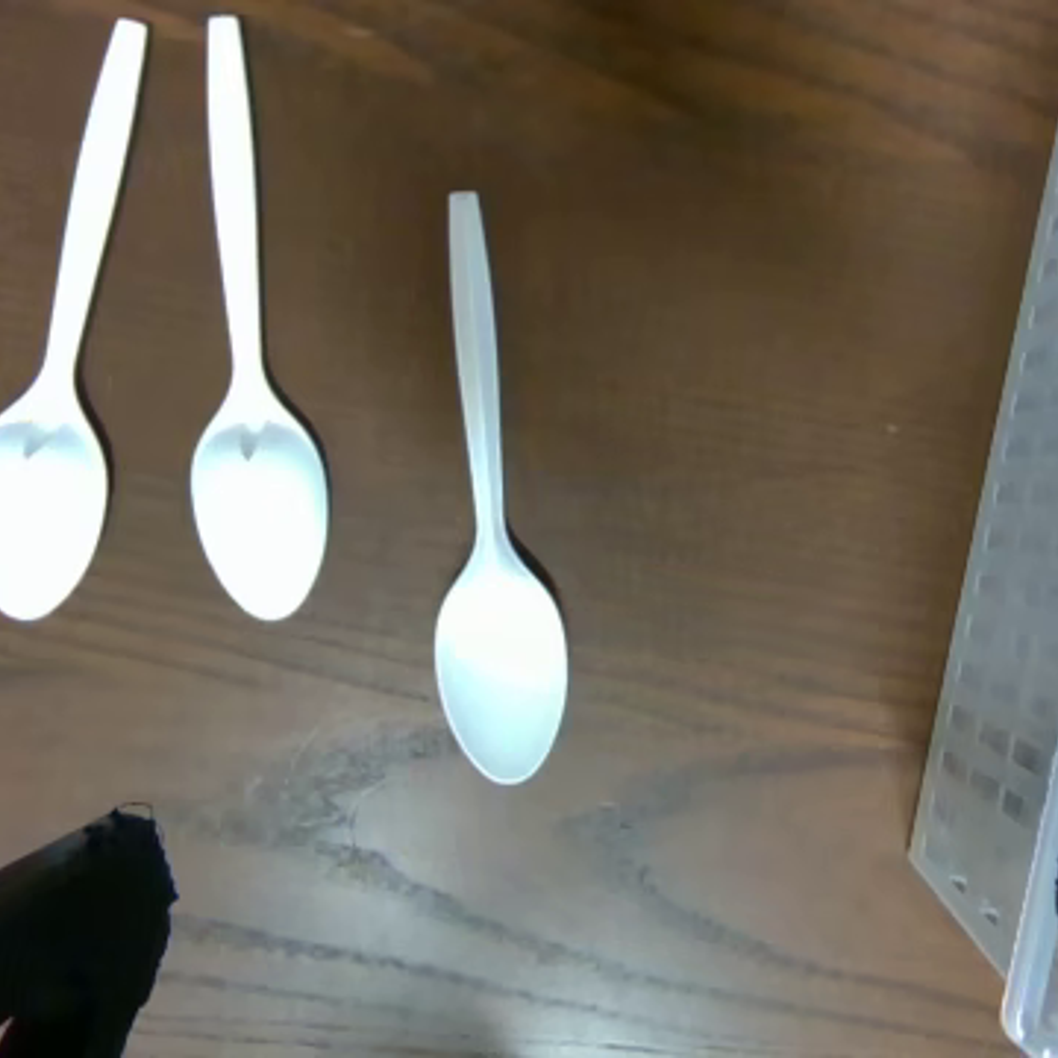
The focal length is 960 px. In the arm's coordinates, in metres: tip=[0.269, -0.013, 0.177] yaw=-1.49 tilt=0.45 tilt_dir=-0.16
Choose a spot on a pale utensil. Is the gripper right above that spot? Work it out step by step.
Pale utensil: pixel (501, 659)
Where the gripper would land: (526, 633)
Offset right in the image ≈ -0.008 m
Offset up in the image ≈ -0.008 m
Image right, in the arm's axes = (cos(yaw), sin(yaw)) = (cos(-1.49), sin(-1.49)) = (0.081, -0.997)
Image up, in the arm's axes = (-sin(yaw), cos(yaw)) = (0.997, 0.081)
Move = offset right × image right + offset up × image up = -0.008 × (0.081, -0.997) + (-0.008) × (0.997, 0.081) = (-0.009, 0.007) m
Goal = tip + move = (0.269, -0.013) + (-0.009, 0.007) = (0.260, -0.006) m
Distance to move = √((-0.009)² + 0.007²) = 0.011 m
Lined up (within 0.02 m)? 0.011 < 0.02, so yes
